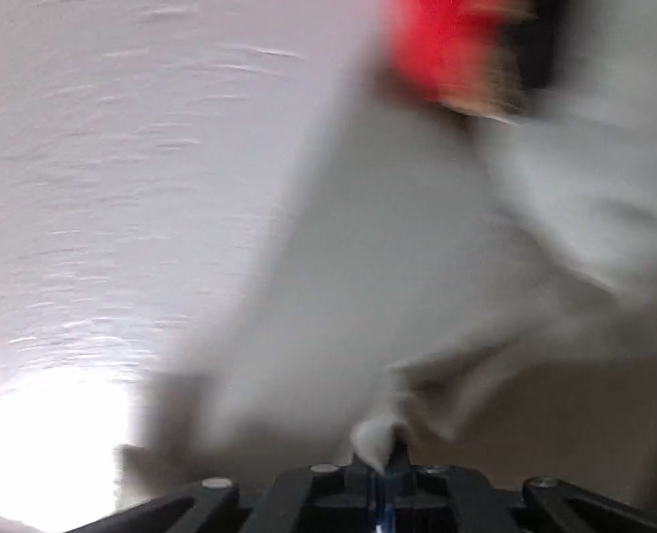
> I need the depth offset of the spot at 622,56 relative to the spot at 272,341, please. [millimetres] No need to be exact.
-477
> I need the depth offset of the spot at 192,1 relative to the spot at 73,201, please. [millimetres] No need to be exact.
-158
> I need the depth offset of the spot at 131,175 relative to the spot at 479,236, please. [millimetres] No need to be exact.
164
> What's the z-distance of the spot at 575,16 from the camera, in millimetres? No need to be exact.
367
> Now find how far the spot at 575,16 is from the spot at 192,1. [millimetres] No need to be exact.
515
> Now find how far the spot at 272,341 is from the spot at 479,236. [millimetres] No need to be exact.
370
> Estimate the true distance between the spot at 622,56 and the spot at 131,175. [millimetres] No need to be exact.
713
